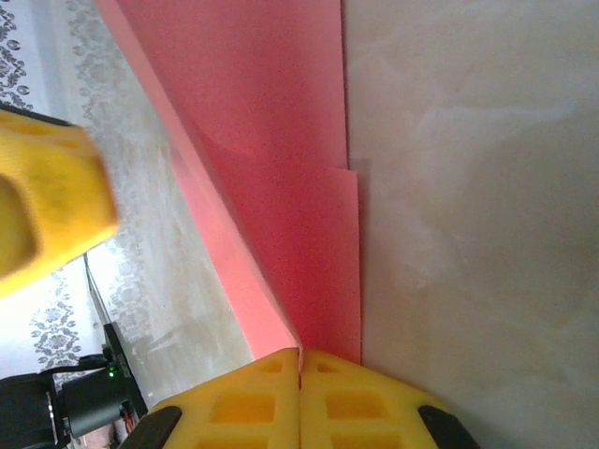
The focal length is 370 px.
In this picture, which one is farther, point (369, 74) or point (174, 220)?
point (174, 220)

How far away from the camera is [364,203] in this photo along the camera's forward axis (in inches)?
2.93

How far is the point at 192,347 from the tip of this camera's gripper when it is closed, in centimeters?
12.1

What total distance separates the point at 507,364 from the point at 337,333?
39mm

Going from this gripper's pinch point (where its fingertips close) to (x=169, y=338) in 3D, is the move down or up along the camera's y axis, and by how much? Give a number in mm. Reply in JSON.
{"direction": "down", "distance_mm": 35}

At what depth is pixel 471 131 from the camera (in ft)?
0.177

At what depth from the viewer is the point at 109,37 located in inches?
8.68

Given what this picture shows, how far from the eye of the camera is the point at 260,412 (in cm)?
7.1

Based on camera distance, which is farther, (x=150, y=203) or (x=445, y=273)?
(x=150, y=203)

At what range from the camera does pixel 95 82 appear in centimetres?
28.5

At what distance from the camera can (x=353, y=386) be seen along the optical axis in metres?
0.070

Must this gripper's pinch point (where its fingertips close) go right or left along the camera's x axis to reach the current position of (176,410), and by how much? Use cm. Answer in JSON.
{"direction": "left", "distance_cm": 2.2}

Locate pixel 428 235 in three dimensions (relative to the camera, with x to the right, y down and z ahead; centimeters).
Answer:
(2.2, 0.1, 6.3)

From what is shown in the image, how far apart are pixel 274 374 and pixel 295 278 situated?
25 mm

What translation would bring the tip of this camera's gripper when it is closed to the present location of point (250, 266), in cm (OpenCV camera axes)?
(-1.6, -2.4, 2.0)

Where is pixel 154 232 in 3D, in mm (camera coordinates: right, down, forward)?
(-86, 2, 218)

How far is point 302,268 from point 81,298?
0.726 metres

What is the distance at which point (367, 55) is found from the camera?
2.65 inches

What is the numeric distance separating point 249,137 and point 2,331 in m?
0.748

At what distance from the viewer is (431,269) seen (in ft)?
0.210

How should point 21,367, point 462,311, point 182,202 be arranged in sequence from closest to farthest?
point 462,311 → point 182,202 → point 21,367

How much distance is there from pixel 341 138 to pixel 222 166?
0.045 m

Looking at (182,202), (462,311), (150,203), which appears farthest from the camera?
(150,203)

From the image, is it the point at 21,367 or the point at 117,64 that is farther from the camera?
the point at 21,367

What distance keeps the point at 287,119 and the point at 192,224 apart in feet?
0.294

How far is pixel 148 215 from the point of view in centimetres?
22.3

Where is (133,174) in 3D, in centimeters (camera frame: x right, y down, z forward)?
(-10.7, -3.5, 23.6)
